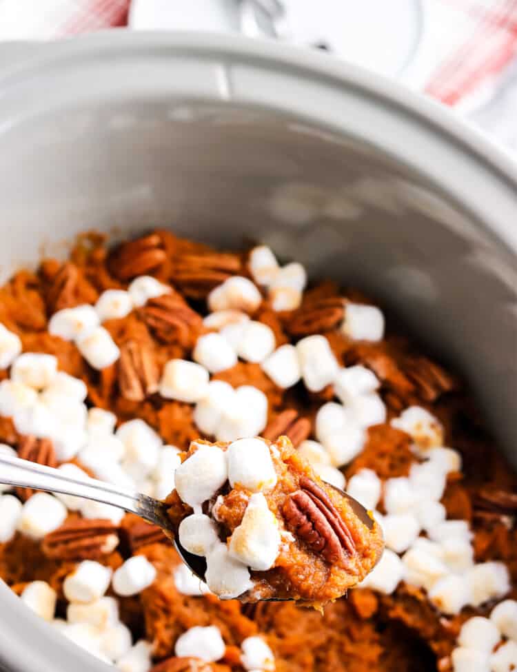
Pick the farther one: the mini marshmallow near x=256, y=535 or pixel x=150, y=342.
Pixel x=150, y=342
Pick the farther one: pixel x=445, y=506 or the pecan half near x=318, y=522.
Pixel x=445, y=506
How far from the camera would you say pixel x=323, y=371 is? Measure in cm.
40cm
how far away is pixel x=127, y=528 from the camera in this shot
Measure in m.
0.37m
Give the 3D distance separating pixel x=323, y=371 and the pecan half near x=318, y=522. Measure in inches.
4in
